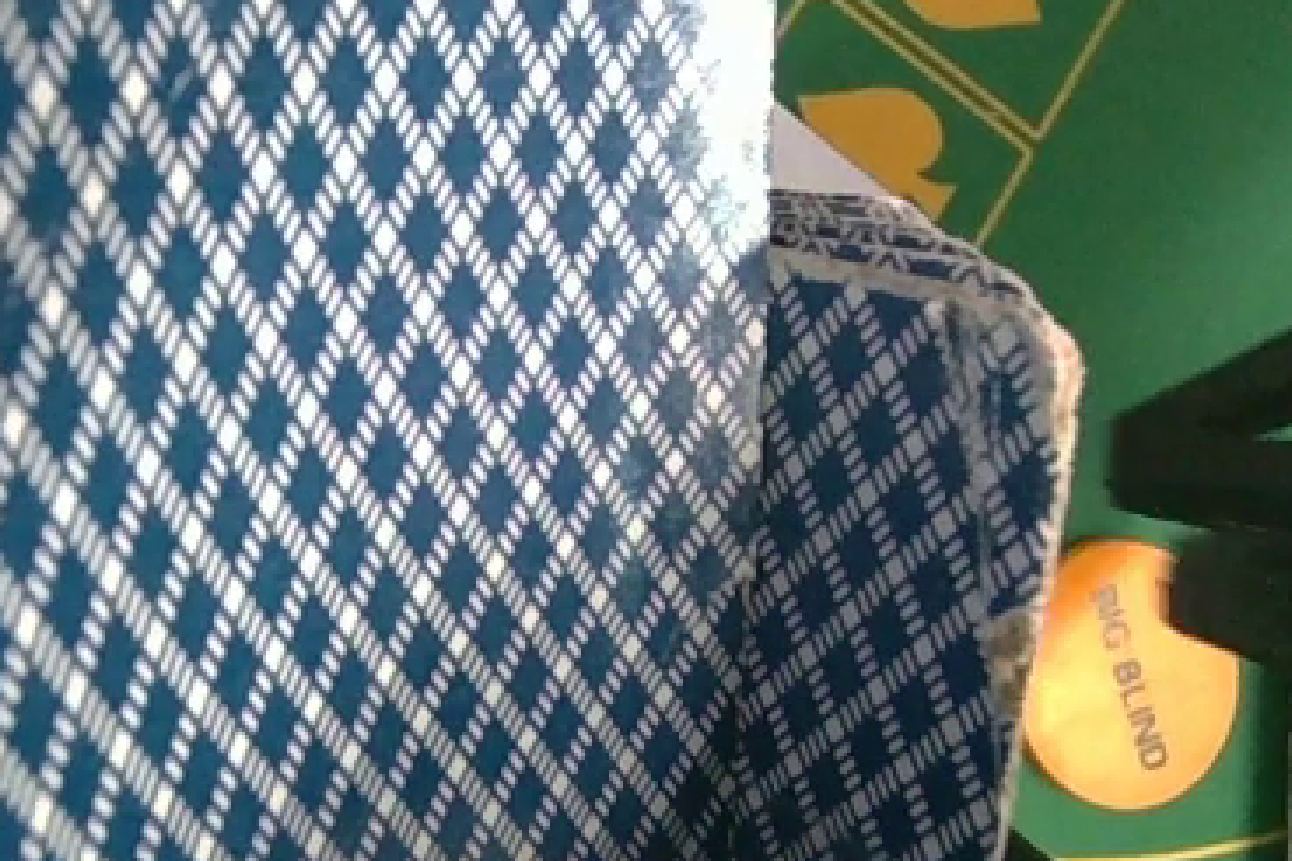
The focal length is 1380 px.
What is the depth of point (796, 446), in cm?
6.6
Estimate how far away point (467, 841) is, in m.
0.058
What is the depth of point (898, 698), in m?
0.063
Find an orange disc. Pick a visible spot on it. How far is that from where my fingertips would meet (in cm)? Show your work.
Where the fingertips would meet: pixel (506, 823), depth: about 9.5 cm
Orange disc: pixel (1132, 705), depth: about 25.2 cm
Forward = object depth - fingertip depth = 25.2 - 9.5 = 15.7 cm
Right of the fingertips: about 11.7 cm
Down from the fingertips: about 3.6 cm
Distance = sqrt(forward^2 + right^2 + down^2) = sqrt(15.7^2 + 11.7^2 + 3.6^2) = 19.9 cm
